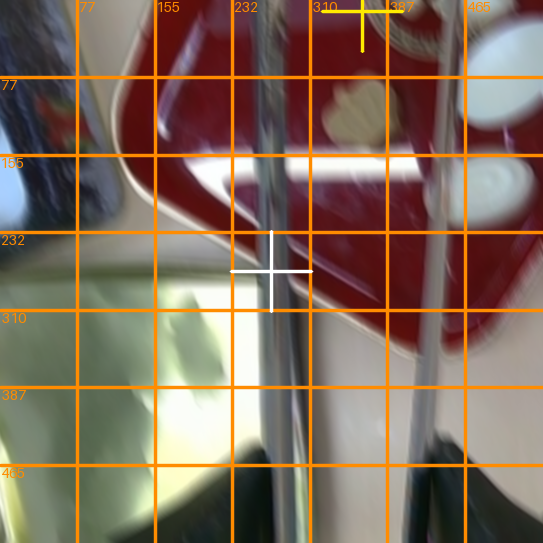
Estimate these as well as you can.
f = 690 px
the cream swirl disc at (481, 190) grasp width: 3cm.
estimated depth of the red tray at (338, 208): 26cm.
